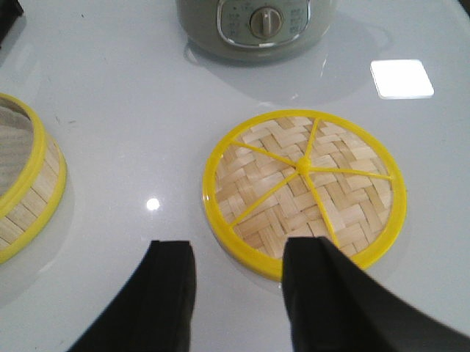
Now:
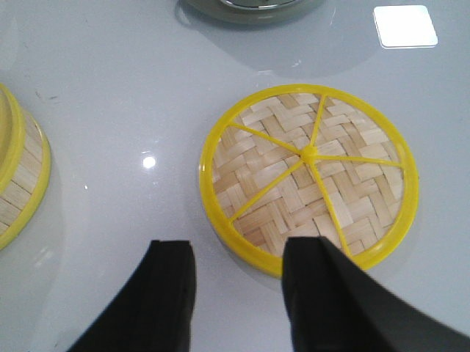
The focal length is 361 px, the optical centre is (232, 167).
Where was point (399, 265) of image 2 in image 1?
[392, 270]
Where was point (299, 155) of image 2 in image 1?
[294, 167]
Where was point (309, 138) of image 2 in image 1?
[303, 153]
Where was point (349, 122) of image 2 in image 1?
[341, 140]
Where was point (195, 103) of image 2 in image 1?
[200, 127]
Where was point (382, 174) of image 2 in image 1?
[371, 185]
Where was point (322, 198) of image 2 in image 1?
[315, 204]
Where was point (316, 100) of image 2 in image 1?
[310, 123]
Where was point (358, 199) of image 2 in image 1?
[349, 206]
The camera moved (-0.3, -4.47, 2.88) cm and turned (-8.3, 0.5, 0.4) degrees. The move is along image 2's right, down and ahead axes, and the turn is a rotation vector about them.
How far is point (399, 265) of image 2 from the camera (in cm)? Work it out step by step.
Same point in image 1: (392, 270)
Lens distortion: small
Without the rotation = (392, 270) rotated by (8.3, -0.5, -0.4) degrees = (384, 214)
Parallax in y = 214 - 265 = -51 px
Pixels from centre = 214 - 167 = 47 px
Depth = (focal length * move down - pixels from centre * move ahead) / parallax = (361 * (-4.47) - 47 * 2.88) / (-51) = (-1613.67 - 135.36) / (-51) = -1749.03 / (-51) = 34.3 cm
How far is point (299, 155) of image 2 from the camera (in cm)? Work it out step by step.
Same point in image 1: (294, 167)
Lens distortion: small
Without the rotation = (294, 167) rotated by (8.3, -0.5, -0.4) degrees = (291, 114)
Parallax in y = 114 - 155 = -41 px
Pixels from centre = 114 - 167 = -53 px
Depth = (focal length * move down - pixels from centre * move ahead) / parallax = (361 * (-4.47) - (-53) * 2.88) / (-41) = (-1613.67 - (-152.64)) / (-41) = -1461.03 / (-41) = 35.6 cm
